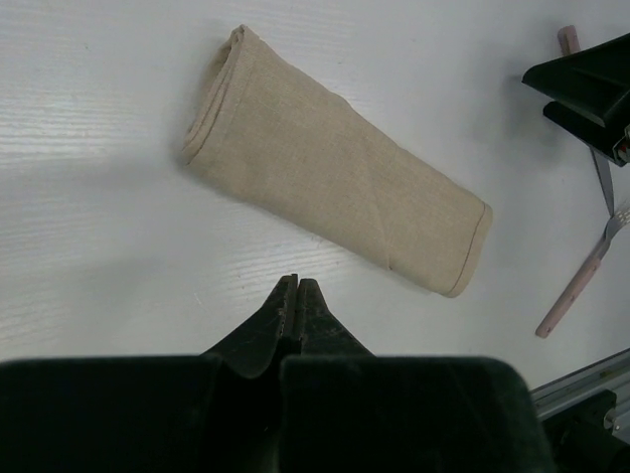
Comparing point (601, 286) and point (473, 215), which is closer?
point (473, 215)

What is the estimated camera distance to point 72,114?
21.4cm

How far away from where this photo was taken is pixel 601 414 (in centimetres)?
51.6

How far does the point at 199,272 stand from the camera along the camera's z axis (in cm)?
25.9

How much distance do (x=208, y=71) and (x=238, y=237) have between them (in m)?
0.10

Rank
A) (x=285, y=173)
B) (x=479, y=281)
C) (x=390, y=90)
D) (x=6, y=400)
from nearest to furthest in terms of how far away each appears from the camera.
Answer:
(x=6, y=400)
(x=285, y=173)
(x=390, y=90)
(x=479, y=281)

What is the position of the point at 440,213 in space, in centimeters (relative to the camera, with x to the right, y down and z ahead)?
(10.5, -1.9, 33.0)

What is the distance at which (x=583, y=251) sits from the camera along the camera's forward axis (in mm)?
447

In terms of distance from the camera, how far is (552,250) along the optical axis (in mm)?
422

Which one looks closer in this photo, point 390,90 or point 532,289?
point 390,90

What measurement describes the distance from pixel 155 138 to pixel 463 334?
0.32 meters

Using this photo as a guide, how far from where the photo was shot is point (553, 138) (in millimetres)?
392

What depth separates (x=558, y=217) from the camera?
1.367 ft

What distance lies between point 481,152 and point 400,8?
14.1 centimetres

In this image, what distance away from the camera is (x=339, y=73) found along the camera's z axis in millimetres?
280

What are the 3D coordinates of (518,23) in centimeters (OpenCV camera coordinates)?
(18.1, -18.8, 34.7)

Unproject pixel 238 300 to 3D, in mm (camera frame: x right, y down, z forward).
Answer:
(-54, 45, 274)

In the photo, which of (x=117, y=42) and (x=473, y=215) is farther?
(x=473, y=215)

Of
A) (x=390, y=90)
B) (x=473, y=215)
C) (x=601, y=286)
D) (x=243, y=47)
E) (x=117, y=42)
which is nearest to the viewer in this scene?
(x=117, y=42)

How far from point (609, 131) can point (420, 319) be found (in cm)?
23.2

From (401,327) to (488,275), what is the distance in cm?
11.0

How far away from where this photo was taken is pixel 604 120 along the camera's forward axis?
0.27 metres

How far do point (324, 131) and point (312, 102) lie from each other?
2.1 cm
